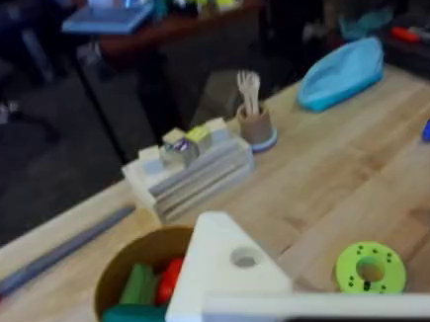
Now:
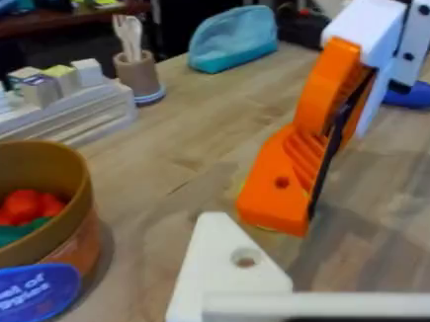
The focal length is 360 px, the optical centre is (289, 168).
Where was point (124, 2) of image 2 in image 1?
[240, 0]
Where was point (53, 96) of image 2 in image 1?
[193, 157]
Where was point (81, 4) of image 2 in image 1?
[205, 8]
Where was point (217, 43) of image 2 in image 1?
[325, 84]
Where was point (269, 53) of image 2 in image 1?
[373, 84]
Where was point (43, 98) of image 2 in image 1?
[186, 160]
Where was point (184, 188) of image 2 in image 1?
[290, 249]
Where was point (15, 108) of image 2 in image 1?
[167, 165]
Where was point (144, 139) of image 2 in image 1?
[259, 191]
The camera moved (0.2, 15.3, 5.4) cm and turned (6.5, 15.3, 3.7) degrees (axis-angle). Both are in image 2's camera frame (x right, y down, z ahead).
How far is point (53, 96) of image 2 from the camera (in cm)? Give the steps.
Same point in image 1: (193, 157)
Lens distortion: small
With the camera's turn undone = (193, 157) rotated by (-6.5, -15.3, -3.7) degrees = (79, 210)
Disparity in y = 210 - 96 = 114 px
Pixels from centre = 210 - 168 = 42 px
Depth = (focal length × move down - pixels from centre × move ahead) / disparity = (360 × 15.3 - 42 × 5.4) / 114 = (5508 - 226.8) / 114 = 5281.2 / 114 = 46.3 cm
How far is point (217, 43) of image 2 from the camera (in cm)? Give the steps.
Same point in image 1: (325, 84)
Lens distortion: small
With the camera's turn undone = (325, 84) rotated by (-6.5, -15.3, -3.7) degrees = (224, 127)
Disparity in y = 127 - 43 = 84 px
Pixels from centre = 127 - 168 = -41 px
Depth = (focal length × move down - pixels from centre × move ahead) / disparity = (360 × 15.3 - (-41) × 5.4) / 84 = (5508 - (-221.4)) / 84 = 5729.4 / 84 = 68.2 cm
